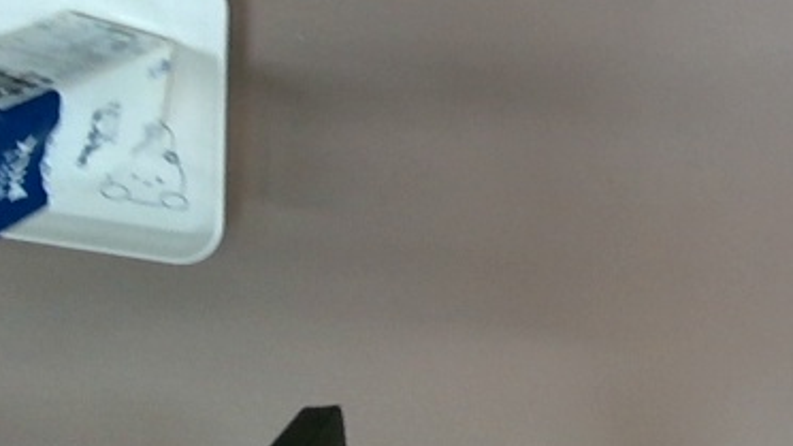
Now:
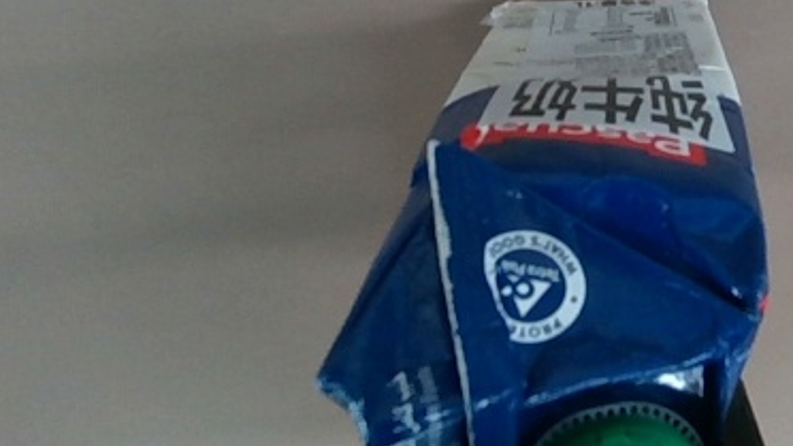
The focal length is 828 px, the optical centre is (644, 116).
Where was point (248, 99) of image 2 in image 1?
[585, 86]
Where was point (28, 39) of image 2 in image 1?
[480, 27]
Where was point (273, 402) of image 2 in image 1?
[525, 276]
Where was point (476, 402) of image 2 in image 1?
moved
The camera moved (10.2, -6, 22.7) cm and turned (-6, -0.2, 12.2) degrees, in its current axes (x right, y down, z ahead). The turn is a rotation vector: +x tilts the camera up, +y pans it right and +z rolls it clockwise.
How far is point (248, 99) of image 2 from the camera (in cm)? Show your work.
In image 1: (585, 86)
Lens distortion: small
Corrected for the turn = (585, 86) rotated by (6, 0.2, -12.2) degrees = (573, 12)
Disparity in x = 573 - 248 = 325 px
Pixels from centre = 573 - 644 = -71 px
Depth = (focal length * move right - pixels from centre * move ahead) / disparity = (828 * 10.2 - (-71) * 22.7) / 325 = (8445.6 - (-1611.7)) / 325 = 10057.3 / 325 = 30.9 cm
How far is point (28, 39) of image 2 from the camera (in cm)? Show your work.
In image 1: (480, 27)
Lens distortion: too large to triangulate
Depth ~ 29.2 cm
